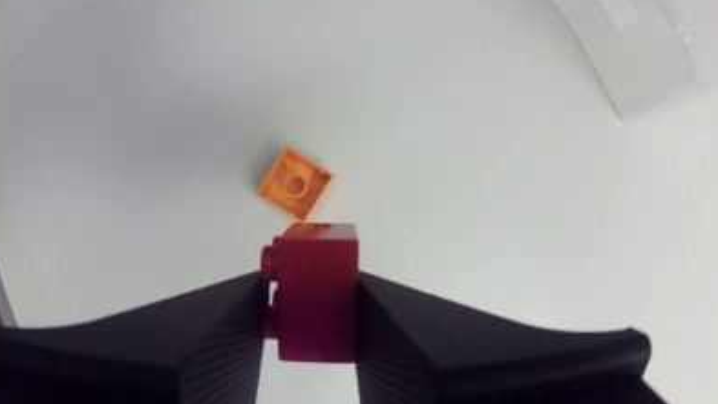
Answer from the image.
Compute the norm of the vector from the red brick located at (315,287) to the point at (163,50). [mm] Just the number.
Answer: 232
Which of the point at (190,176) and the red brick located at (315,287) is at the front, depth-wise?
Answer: red brick located at (315,287)
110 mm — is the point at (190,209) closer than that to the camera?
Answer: nope
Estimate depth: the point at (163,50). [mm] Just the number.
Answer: 250
